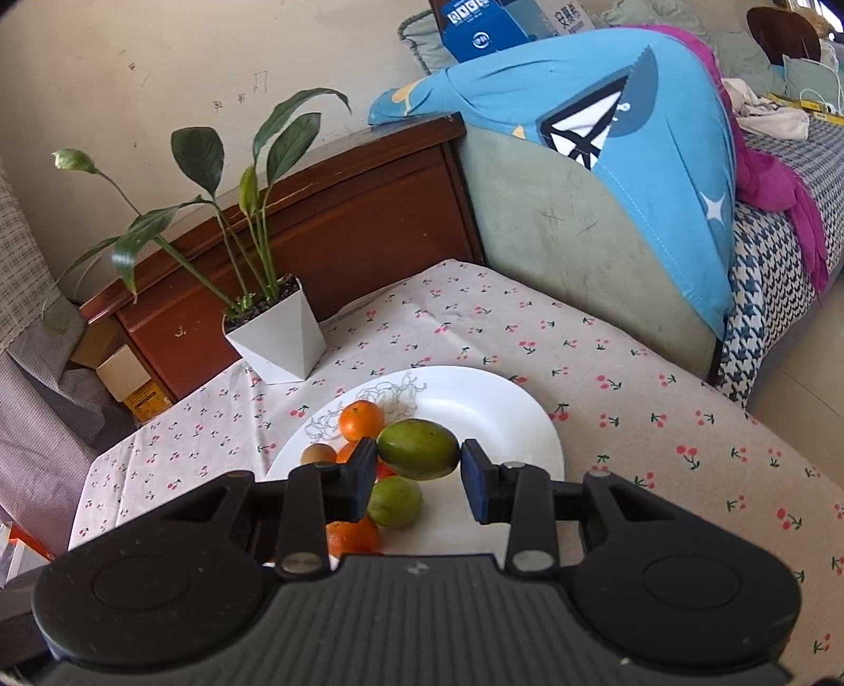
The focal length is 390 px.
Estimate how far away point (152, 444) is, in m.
0.377
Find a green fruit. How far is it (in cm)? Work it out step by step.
Pixel: (420, 448)
Edge pixels: (418, 419), (418, 480)
Apparent size = 480 − 419 = 61 px
Actual size ≈ 2.3 cm
Depth = focal length × actual size / apparent size = 390 × 2.3 / 61 = 14.7 cm
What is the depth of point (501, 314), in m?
0.353
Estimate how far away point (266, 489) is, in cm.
8.5
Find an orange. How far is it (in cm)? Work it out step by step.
Pixel: (362, 420)
Edge pixels: (338, 423), (383, 416)
Apparent size = √((383 − 338)² + (423 − 416)²) = 46 px
Actual size ≈ 3.2 cm
Depth = focal length × actual size / apparent size = 390 × 3.2 / 46 = 27.1 cm
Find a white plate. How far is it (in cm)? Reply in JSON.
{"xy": [476, 403], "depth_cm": 26.4}
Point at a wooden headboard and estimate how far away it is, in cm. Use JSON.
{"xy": [373, 208], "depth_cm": 42.5}
